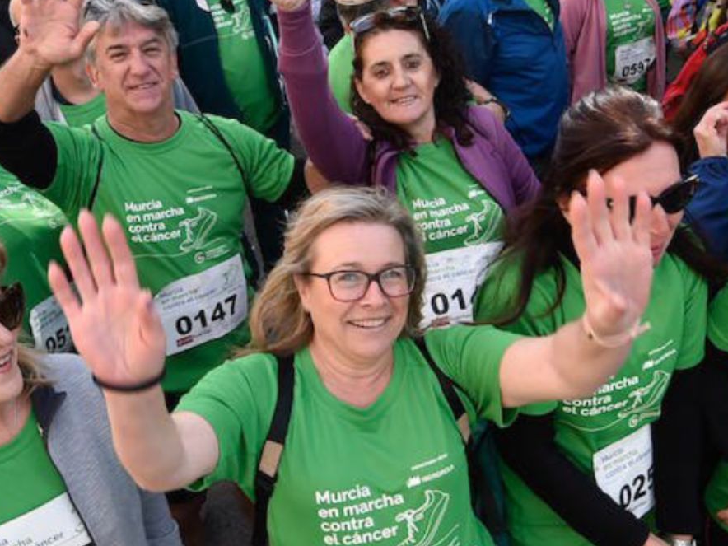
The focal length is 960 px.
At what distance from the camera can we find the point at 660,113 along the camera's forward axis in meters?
2.47

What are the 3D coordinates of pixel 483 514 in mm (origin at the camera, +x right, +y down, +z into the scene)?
(300, 611, 2413)

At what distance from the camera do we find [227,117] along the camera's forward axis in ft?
15.9

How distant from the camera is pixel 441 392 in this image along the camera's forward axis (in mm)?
2156

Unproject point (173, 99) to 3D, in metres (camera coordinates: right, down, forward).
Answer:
(-0.68, -0.61, 3.38)

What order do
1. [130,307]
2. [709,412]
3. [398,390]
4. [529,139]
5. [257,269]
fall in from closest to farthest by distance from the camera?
[130,307], [398,390], [709,412], [257,269], [529,139]

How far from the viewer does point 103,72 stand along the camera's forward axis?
3020mm

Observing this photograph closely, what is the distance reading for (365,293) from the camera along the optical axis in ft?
6.59

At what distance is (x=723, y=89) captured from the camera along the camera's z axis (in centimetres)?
311

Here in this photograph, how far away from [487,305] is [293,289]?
1.83ft

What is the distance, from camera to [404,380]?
2135 millimetres

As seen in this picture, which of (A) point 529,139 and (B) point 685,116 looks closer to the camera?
(B) point 685,116

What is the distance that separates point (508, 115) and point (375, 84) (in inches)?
52.8

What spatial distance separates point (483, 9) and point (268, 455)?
288 centimetres

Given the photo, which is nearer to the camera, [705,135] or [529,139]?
[705,135]

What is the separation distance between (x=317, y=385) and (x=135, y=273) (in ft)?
2.02

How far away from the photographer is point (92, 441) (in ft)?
7.21

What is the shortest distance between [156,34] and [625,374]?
1792 millimetres

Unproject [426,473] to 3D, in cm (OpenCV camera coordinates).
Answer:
(13, 43, 205)

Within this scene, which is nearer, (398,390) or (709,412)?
(398,390)

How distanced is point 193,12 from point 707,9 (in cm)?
302

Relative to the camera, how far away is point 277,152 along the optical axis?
131 inches

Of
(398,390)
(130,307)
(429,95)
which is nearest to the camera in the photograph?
(130,307)
